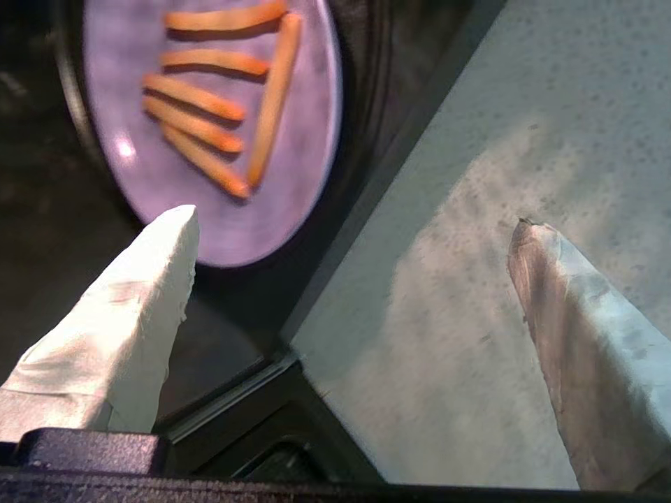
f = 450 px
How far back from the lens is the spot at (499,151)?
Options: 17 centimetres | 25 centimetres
25 centimetres
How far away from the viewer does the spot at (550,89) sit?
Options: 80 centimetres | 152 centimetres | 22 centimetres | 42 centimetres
22 centimetres
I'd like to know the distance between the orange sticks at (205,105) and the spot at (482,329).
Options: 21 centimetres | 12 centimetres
21 centimetres
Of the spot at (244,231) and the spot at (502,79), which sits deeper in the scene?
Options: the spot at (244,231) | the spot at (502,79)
the spot at (244,231)
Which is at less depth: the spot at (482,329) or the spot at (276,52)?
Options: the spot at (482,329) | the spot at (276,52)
the spot at (276,52)
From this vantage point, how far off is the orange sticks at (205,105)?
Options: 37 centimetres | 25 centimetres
25 centimetres
